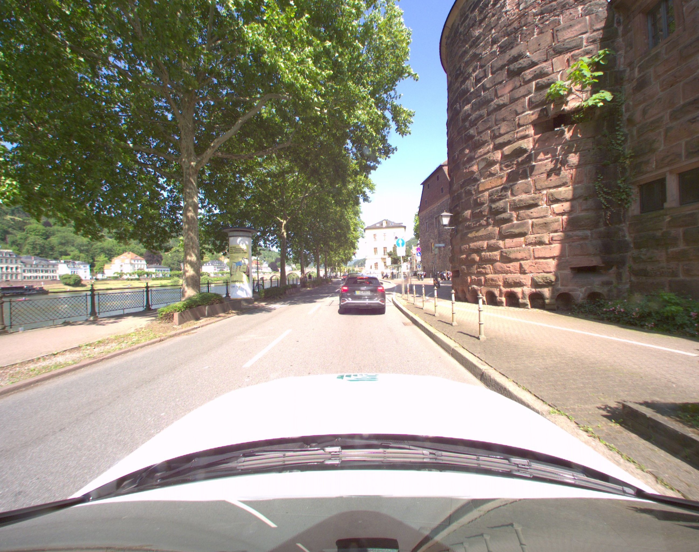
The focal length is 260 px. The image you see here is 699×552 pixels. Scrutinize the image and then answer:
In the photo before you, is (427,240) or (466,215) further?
(427,240)

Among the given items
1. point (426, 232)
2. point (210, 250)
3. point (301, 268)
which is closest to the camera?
point (210, 250)

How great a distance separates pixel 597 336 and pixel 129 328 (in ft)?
39.0

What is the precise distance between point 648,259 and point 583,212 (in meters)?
1.92

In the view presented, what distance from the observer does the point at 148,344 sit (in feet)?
21.9

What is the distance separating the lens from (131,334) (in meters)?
7.42

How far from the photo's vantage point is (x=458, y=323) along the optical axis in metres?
6.82

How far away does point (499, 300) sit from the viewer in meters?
9.20

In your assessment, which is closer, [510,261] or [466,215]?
[510,261]

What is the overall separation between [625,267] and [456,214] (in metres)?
5.50

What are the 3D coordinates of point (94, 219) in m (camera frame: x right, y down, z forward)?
(-12.08, -2.54, 12.15)

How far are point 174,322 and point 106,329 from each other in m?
1.87

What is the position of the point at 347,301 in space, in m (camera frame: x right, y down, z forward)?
(-0.25, 0.97, 9.57)

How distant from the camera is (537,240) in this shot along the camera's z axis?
27.0 feet

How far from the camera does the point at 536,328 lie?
18.6ft

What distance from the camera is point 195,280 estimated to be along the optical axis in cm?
1063

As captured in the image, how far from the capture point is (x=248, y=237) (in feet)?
49.2

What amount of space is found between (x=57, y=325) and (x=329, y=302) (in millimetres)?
9885

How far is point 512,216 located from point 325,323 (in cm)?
705

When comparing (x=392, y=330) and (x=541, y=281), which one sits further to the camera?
(x=541, y=281)

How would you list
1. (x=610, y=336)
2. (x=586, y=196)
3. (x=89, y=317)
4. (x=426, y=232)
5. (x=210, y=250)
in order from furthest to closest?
(x=426, y=232) → (x=210, y=250) → (x=89, y=317) → (x=586, y=196) → (x=610, y=336)

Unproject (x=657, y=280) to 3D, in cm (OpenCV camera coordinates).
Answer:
(778, 15, 672)

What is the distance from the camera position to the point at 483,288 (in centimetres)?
970
